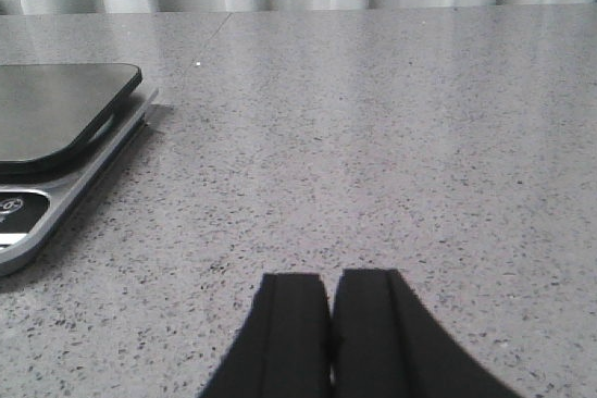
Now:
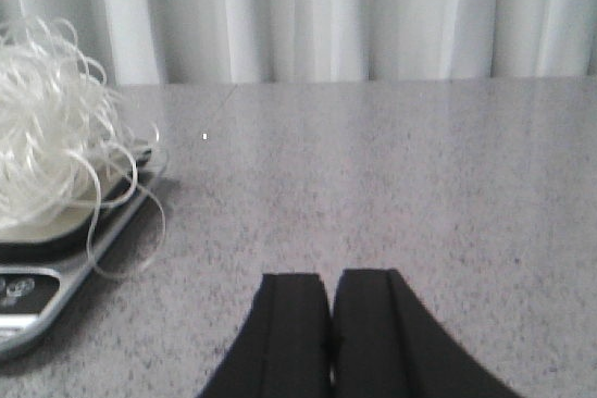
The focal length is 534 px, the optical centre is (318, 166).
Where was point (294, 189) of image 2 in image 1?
[291, 115]
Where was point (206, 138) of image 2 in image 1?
[199, 66]
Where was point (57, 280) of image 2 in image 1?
[46, 199]
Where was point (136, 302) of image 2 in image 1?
[130, 222]
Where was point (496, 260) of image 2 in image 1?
[498, 181]
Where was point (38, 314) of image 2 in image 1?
[27, 232]
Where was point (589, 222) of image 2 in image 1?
[595, 145]
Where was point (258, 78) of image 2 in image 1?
[253, 7]
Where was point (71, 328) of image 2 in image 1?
[63, 247]
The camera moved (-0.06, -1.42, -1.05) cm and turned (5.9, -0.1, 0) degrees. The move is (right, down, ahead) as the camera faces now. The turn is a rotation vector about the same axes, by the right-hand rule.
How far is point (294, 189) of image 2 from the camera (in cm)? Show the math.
In image 1: (291, 115)
Lens distortion: small
Corrected for the turn = (291, 115) rotated by (-5.9, 0.1, 0) degrees = (292, 170)
Disparity in y = 170 − 189 = -19 px
Pixels from centre = 170 − 166 = 4 px
Depth = (focal length × move down − pixels from centre × move ahead) / disparity = (534 × (-1.42) − 4 × (-1.05)) / (-19) = (-758.28 − (-4.2)) / (-19) = -754.08 / (-19) = 39.7 cm
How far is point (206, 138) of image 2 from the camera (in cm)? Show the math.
In image 1: (199, 66)
Lens distortion: small
Corrected for the turn = (199, 66) rotated by (-5.9, 0.1, 0) degrees = (202, 122)
Disparity in y = 122 − 138 = -16 px
Pixels from centre = 122 − 166 = -44 px
Depth = (focal length × move down − pixels from centre × move ahead) / disparity = (534 × (-1.42) − (-44) × (-1.05)) / (-16) = (-758.28 − 46.2) / (-16) = -804.48 / (-16) = 50.3 cm
